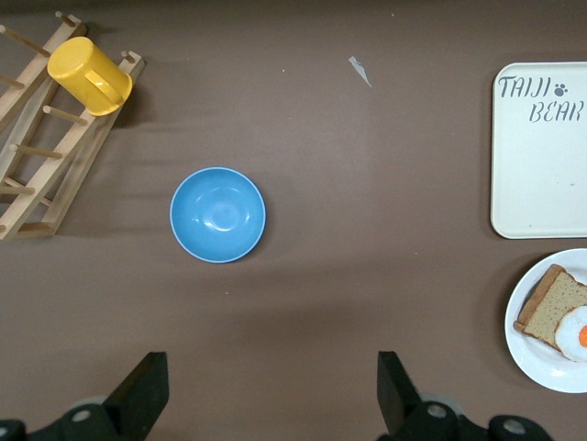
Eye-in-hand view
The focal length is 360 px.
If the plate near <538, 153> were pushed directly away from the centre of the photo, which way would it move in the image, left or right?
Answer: right
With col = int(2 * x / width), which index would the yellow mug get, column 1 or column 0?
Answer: column 0
